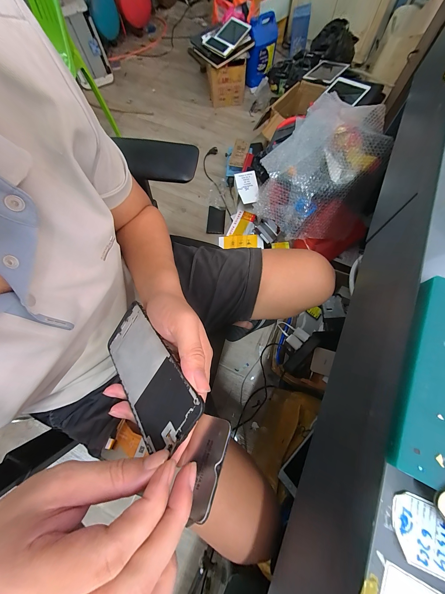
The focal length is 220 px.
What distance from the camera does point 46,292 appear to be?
0.24 meters

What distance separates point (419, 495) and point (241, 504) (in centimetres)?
26.8

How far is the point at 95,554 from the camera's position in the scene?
111 mm

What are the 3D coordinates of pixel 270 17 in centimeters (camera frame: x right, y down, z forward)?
(26.9, -157.1, 122.4)

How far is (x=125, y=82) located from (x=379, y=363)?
7.426 ft

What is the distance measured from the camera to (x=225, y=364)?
2.923 ft

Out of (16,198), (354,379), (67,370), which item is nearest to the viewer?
(16,198)

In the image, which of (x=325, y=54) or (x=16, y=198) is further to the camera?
(x=325, y=54)

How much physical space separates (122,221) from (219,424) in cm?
33.1

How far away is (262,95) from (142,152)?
1512 mm

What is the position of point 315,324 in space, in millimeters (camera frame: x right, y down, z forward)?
(299, 87, 701)

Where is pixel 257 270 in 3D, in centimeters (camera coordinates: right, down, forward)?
(6.5, -4.8, 40.1)

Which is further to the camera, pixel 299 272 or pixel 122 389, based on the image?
pixel 299 272

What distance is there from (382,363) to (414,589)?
20.91 inches

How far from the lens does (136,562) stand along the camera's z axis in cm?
11.7

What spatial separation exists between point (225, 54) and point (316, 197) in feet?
3.85

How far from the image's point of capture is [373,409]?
53.0 cm

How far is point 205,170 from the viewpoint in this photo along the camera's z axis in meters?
1.24

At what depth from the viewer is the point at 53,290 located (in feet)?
0.80

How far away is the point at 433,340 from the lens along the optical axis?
180 mm

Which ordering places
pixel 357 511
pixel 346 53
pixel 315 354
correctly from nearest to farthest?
pixel 357 511
pixel 315 354
pixel 346 53

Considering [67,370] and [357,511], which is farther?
[357,511]

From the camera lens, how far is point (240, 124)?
132.7 cm
